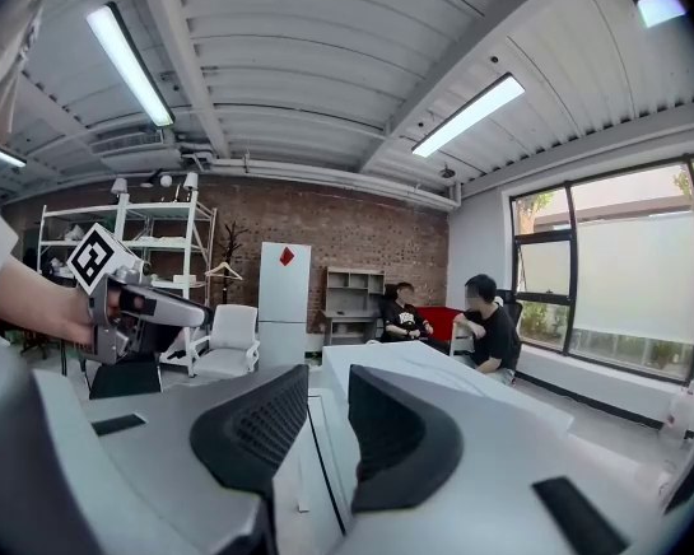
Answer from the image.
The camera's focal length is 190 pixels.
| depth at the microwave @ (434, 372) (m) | 0.37 |
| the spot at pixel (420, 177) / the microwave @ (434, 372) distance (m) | 3.42 |
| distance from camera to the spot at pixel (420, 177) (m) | 2.99 |
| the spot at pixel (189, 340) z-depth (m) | 1.66 |
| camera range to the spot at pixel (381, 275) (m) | 2.92 |
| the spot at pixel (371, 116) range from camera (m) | 1.72 |
